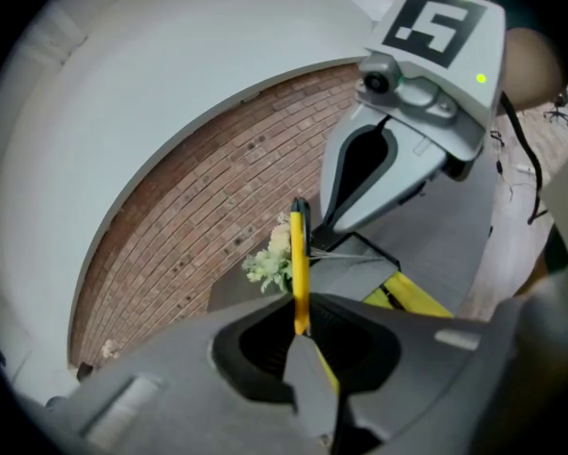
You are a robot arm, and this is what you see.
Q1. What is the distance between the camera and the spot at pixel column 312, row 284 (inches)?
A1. It's about 12.0 in away.

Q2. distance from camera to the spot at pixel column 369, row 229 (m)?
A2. About 0.391 m from the camera.

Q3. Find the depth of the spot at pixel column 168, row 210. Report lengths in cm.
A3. Approximately 66.7 cm.

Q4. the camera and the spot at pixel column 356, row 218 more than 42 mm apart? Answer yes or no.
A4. yes

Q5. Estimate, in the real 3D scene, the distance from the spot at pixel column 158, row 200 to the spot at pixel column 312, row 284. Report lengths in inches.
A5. Looks like 33.5 in.

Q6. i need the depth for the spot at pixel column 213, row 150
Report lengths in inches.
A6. 26.0 in.

